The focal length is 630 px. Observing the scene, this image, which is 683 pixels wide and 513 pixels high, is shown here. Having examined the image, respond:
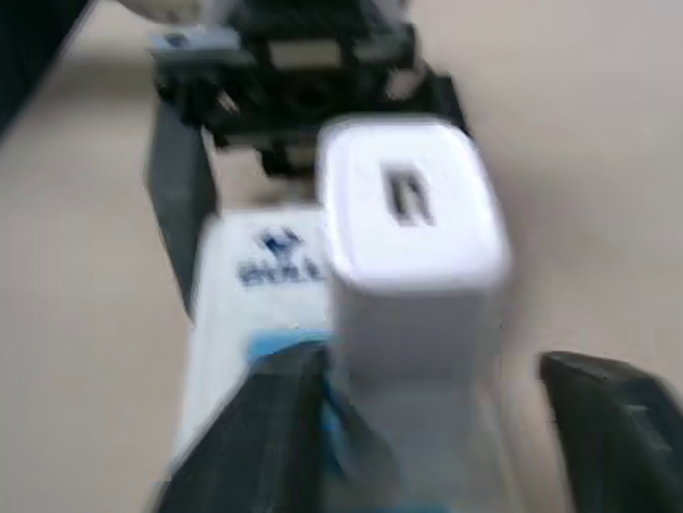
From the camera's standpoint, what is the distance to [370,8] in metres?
0.18

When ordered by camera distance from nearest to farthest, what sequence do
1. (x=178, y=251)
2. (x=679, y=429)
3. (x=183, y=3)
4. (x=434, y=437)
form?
(x=679, y=429) < (x=434, y=437) < (x=178, y=251) < (x=183, y=3)

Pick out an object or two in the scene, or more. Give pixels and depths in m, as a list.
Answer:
- charger (415, 264): 0.087 m

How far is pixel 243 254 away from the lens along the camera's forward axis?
147 mm

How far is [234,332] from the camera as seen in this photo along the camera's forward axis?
0.406 feet

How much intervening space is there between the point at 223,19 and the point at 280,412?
0.14 m

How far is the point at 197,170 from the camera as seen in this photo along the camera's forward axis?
175 mm

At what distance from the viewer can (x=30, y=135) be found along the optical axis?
289mm

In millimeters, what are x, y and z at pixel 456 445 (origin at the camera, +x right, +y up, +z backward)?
(18, -30, -96)

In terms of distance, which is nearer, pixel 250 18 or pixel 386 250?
pixel 386 250

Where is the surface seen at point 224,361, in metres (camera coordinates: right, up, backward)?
(-0.022, -0.020, -0.118)

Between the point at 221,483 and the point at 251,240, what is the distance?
3.60 inches

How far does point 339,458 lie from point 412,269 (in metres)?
0.03

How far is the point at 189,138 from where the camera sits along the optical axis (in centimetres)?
18.0

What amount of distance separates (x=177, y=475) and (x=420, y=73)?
6.52 inches

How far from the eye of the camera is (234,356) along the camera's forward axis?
119mm

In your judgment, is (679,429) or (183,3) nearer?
(679,429)

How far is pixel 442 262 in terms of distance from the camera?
87mm
